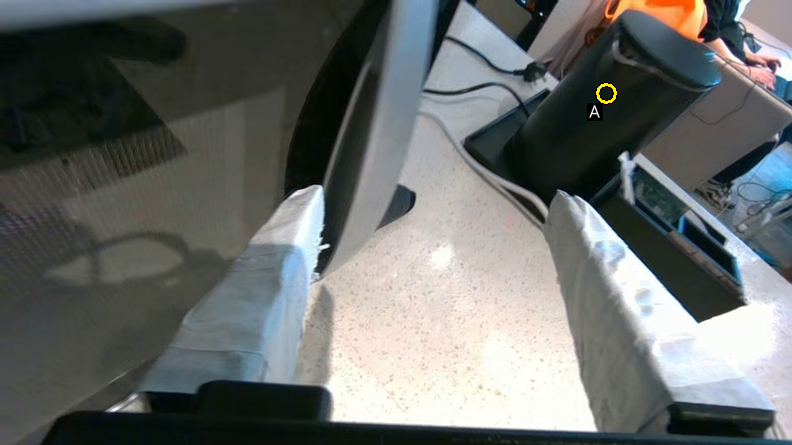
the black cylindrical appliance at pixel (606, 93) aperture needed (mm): 107
